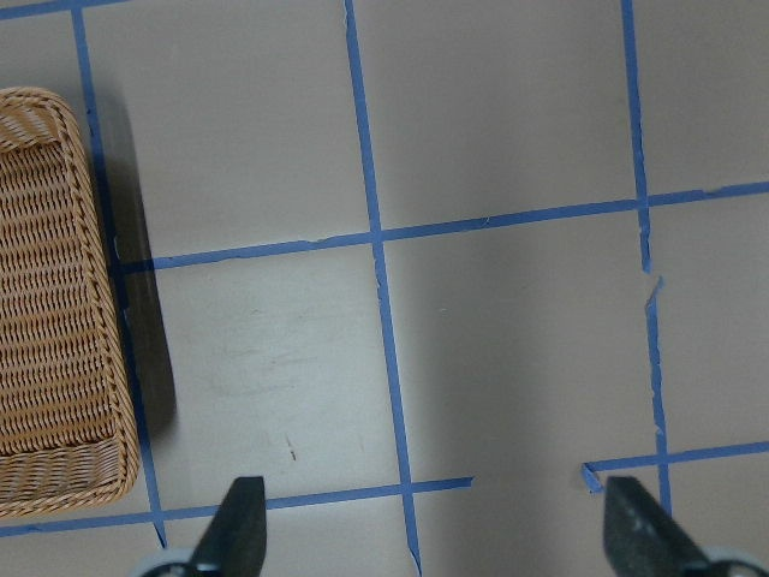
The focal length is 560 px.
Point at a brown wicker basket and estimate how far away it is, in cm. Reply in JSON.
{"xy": [67, 426], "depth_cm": 50.9}
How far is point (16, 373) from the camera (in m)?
0.505
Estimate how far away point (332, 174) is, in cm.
49.9
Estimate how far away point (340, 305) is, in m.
0.510
